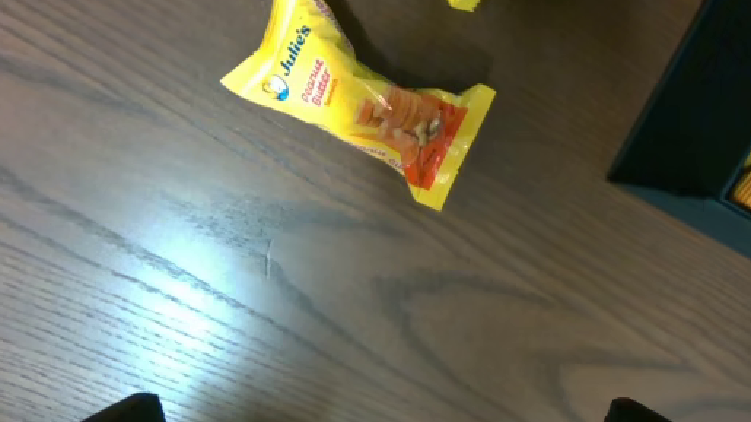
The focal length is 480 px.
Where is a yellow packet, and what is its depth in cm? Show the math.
Position in the image: (413, 127)
Edges: (264, 41), (465, 151)
Size in the image = sqrt((465 - 264)^2 + (151 - 41)^2) = 229 px
Physical size: about 10.7 cm
Depth = focal length * physical size / size in the image = 480 * 10.7 / 229 = 22.4 cm
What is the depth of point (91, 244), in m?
0.249
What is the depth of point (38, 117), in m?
0.232
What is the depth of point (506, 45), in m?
0.251
